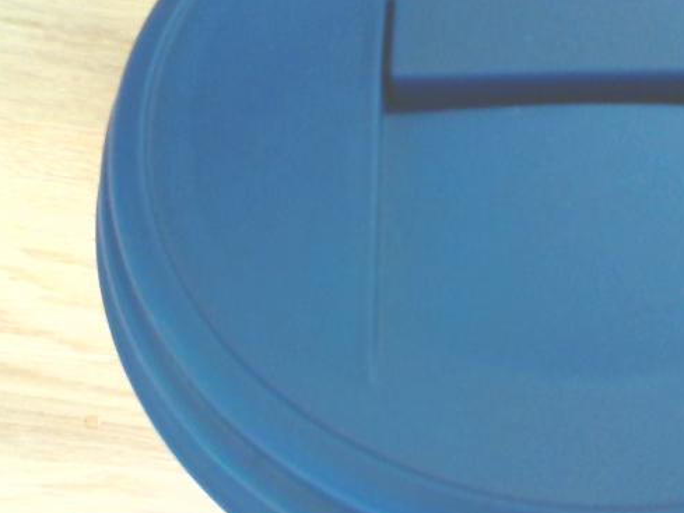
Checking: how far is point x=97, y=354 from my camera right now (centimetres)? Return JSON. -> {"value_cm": 36.6}
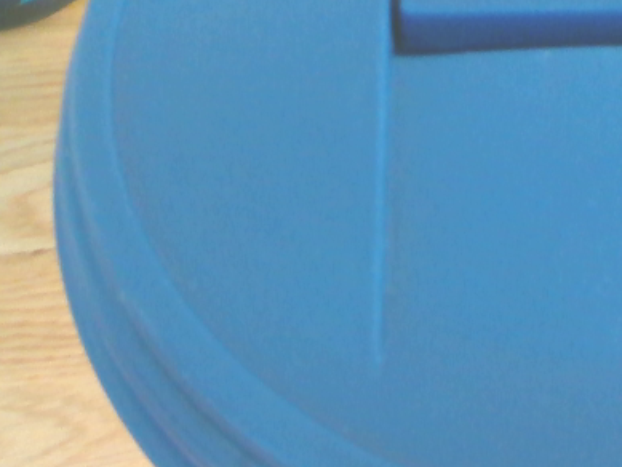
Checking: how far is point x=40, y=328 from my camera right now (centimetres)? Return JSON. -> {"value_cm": 32.4}
